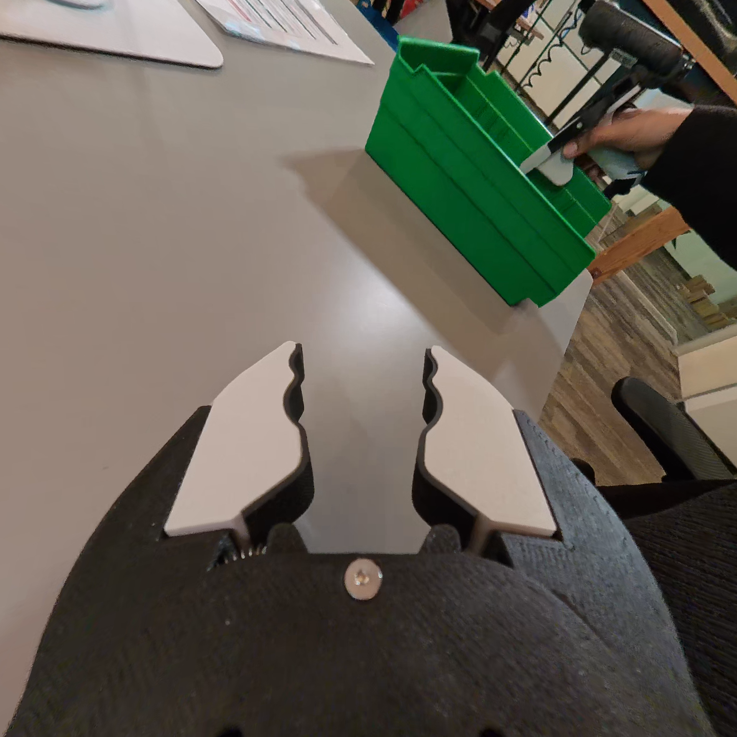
| the surface at column 640, row 535 camera distance | 229 mm |
| range offset the surface at column 139, row 34 behind the surface at column 46, row 115 | 70 mm |
| the surface at column 561, row 332 or the surface at column 334, row 260 in front | the surface at column 334, row 260 |
| the surface at column 126, row 377 depth value | 155 mm |
| depth to the surface at column 460, row 698 | 39 mm |
| line length the surface at column 561, row 332 to the surface at column 126, row 377 | 472 mm |
| the surface at column 640, row 535 distance from the surface at column 46, row 115 | 495 mm |
